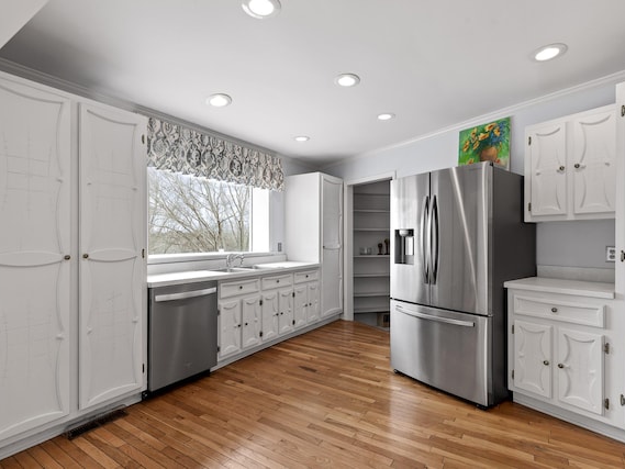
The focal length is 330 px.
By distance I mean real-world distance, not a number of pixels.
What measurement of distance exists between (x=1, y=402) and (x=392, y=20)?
3.13 meters

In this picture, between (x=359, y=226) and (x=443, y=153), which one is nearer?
(x=443, y=153)

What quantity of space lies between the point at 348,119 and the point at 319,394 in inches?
105

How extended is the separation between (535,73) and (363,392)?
9.47 ft

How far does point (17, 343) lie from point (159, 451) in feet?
3.47

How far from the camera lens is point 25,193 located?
205 centimetres

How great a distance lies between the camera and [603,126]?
7.61 feet

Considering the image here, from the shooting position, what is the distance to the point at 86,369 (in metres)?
2.31

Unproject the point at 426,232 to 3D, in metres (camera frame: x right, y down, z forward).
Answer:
(1.01, -0.02, 2.87)

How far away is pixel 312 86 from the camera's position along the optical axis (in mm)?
2722

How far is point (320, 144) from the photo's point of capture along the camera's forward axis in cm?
441

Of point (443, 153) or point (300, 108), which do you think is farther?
point (443, 153)

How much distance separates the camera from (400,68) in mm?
2431

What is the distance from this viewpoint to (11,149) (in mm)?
1992

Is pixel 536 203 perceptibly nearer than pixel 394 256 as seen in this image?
Yes

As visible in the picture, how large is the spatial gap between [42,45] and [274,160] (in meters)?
2.77

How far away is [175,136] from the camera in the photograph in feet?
11.1

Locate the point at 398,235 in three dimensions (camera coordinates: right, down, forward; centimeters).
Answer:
(83, 1, 317)

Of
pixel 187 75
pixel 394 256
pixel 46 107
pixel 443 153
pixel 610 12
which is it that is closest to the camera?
pixel 610 12

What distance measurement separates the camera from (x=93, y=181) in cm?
237

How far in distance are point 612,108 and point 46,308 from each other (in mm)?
4004

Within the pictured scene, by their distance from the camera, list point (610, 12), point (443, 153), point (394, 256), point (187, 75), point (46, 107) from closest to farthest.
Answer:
point (610, 12) < point (46, 107) < point (187, 75) < point (394, 256) < point (443, 153)

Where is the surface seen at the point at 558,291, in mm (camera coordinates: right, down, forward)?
(1742, 403, 2280)
